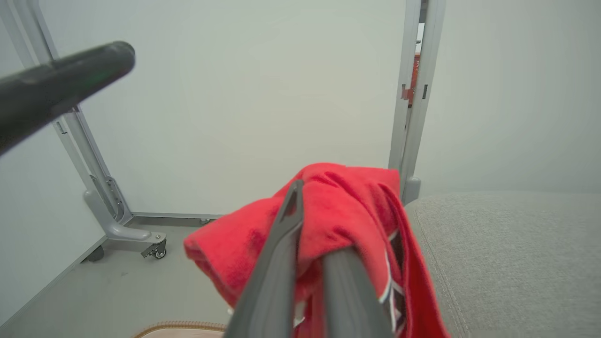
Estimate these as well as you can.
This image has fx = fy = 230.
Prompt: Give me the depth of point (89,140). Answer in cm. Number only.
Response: 72.9

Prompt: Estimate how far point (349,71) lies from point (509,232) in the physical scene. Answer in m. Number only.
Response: 0.455

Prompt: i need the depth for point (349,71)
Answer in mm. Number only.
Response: 572

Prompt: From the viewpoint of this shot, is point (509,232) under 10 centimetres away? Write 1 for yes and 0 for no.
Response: 0

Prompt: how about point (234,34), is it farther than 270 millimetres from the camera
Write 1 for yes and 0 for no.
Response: 1

